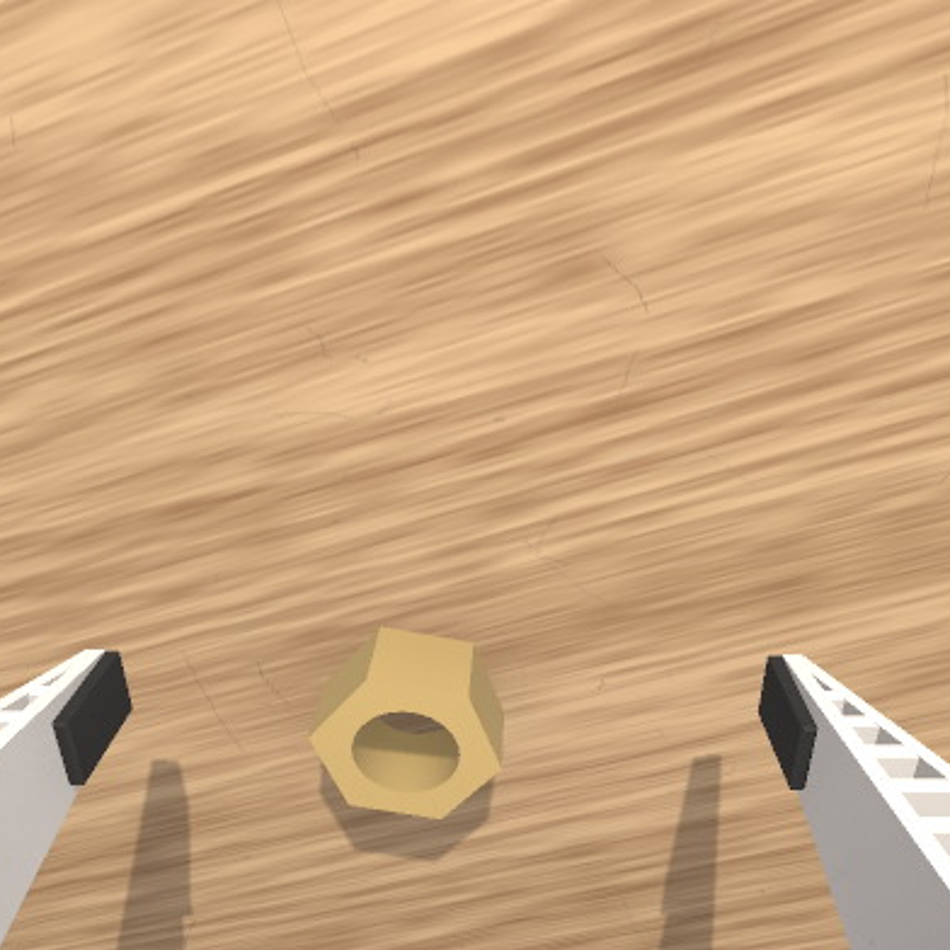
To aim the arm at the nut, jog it 1 centimeter left and 3 centimeters down.
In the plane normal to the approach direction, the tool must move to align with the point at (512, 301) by 1 centimeter right and 6 centimeters up.
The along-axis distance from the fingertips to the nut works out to 2 centimeters.
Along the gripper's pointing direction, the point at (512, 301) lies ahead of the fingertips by 2 centimeters.
